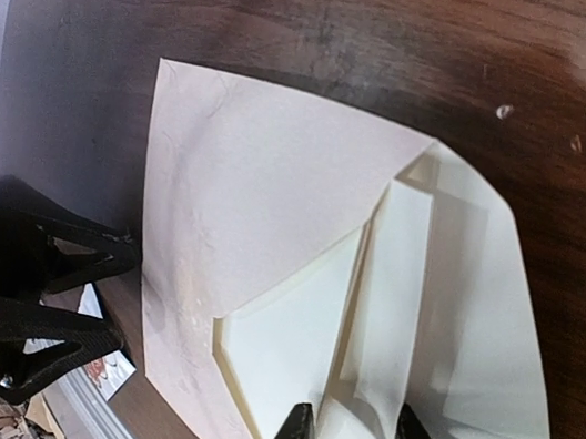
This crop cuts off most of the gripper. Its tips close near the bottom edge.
The gripper should point straight at the envelope. How far must it move in each in-plane direction in inches? Use a full sentence.
The horizontal and vertical correction to target the envelope is 0.2 inches left and 1.6 inches up.
How far does the hand need to go straight ahead to be even with the envelope in inches? Use a full sentence.
The approach-axis offset between the TCP and the envelope is 0.7 inches.
